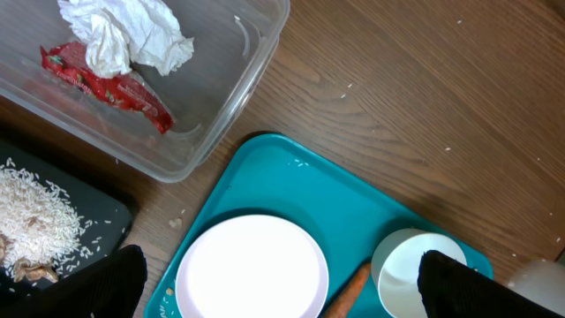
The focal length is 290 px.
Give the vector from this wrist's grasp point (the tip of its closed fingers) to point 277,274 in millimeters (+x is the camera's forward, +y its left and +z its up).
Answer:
(274, 7, -114)

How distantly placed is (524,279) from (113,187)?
1.966ft

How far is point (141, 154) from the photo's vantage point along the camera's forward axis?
31.7 centimetres

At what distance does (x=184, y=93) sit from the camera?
0.322 metres

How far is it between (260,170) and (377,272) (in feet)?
0.640

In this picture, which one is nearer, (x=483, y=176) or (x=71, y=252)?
(x=71, y=252)

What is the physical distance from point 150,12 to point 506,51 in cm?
43.3

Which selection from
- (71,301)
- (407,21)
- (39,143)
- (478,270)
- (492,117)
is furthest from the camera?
(478,270)

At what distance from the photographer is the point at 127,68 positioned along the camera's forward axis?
0.892 feet

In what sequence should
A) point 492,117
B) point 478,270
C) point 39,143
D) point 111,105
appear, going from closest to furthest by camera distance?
point 111,105
point 39,143
point 492,117
point 478,270

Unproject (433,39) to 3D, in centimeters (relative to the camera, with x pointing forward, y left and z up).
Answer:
(35.7, -18.7, 15.1)

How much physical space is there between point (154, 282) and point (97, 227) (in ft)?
0.316

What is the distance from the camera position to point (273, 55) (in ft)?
1.076

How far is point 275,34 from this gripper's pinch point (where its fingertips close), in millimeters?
193

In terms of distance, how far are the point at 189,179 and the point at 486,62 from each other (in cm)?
40.9

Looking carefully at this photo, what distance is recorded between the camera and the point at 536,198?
0.417 meters

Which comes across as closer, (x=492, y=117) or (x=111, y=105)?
(x=111, y=105)

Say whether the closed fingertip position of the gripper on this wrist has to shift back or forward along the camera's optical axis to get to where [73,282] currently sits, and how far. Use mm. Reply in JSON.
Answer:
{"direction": "back", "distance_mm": 29}

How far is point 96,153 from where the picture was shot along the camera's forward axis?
0.323m

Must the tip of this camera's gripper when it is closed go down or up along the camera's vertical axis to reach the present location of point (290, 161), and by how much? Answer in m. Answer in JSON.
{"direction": "up", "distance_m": 0.032}

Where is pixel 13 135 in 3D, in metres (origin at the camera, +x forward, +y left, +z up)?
(0.308, 0.293, 0.026)

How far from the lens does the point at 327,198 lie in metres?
0.368

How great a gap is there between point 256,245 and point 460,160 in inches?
11.67

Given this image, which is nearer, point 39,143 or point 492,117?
point 39,143

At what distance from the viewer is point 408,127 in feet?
1.217

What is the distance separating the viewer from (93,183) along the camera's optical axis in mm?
327

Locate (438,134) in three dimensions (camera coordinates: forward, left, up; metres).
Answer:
(0.378, -0.205, 0.033)
